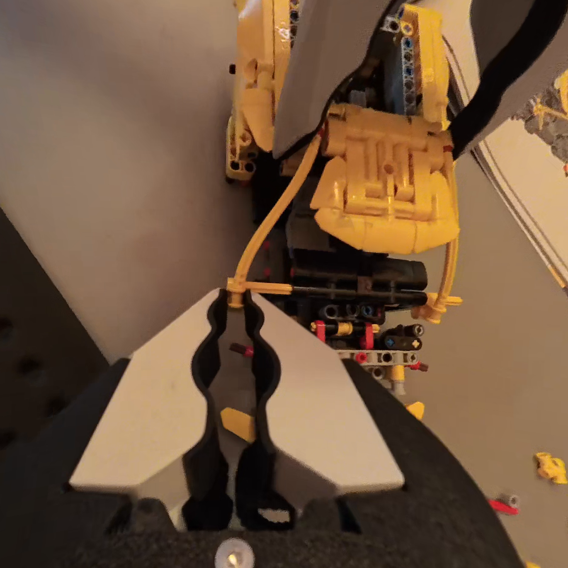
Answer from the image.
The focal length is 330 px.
the spot at 348,169 z distance from camera (cm): 14.9
distance between the spot at 348,169 and the spot at 113,454 (cm): 13.4
the spot at 293,345 depth estimate (cm): 10.0
Euclidean distance the spot at 501,20 to the spot at 530,127 (cm): 16.7
